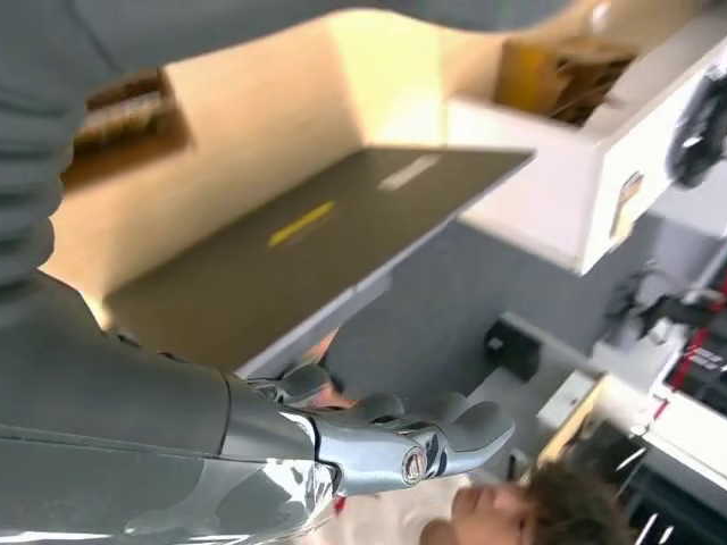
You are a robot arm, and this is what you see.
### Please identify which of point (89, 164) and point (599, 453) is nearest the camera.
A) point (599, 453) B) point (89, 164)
B

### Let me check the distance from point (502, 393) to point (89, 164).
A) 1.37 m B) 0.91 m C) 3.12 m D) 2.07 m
C

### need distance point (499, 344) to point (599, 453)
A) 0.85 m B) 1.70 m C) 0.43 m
A

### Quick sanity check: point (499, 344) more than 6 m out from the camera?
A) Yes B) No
B

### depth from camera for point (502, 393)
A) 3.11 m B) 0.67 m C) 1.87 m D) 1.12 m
A

